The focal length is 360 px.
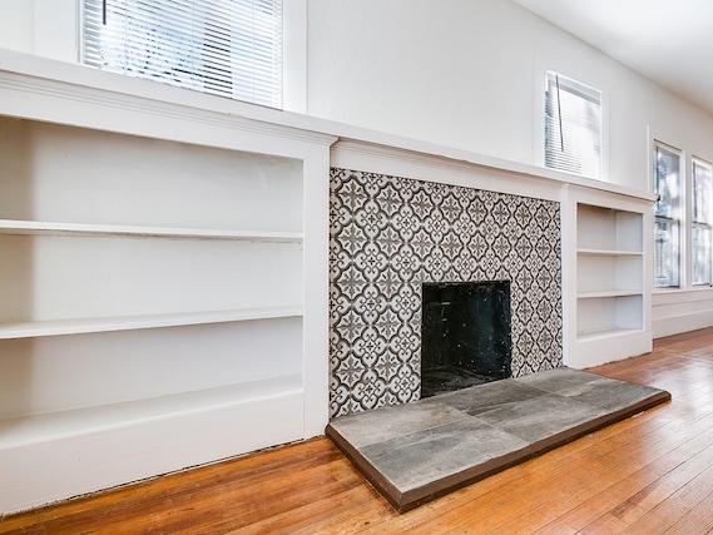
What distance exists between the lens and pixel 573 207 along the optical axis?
3075 millimetres

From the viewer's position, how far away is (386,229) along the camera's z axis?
7.22ft

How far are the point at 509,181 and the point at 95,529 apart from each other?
9.79 feet

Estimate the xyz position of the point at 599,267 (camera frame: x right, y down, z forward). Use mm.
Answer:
(2579, 1, 3734)

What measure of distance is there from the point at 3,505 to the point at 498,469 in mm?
1952

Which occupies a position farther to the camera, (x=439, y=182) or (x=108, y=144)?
(x=439, y=182)

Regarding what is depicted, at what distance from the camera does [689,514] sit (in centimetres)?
129

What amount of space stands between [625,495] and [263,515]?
142cm

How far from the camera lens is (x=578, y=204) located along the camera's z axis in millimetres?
3359

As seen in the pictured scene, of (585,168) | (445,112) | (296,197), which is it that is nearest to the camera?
(296,197)

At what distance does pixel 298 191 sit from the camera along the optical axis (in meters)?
2.16

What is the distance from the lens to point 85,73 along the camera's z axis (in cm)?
145

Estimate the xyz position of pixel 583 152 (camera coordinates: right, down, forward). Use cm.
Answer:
(233, -118, 363)

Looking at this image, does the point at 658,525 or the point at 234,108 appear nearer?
the point at 658,525

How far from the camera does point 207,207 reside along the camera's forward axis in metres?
1.97

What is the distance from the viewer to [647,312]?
3.64 meters

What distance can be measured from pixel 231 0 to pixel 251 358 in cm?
202

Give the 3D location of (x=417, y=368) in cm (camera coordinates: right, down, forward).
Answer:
(39, 65, 229)

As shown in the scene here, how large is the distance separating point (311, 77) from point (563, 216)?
2.33 m

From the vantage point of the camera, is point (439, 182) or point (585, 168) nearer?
point (439, 182)

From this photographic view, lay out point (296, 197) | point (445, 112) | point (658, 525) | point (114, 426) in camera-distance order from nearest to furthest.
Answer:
1. point (658, 525)
2. point (114, 426)
3. point (296, 197)
4. point (445, 112)

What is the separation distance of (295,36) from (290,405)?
2108 millimetres

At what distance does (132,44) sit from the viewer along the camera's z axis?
1848 millimetres
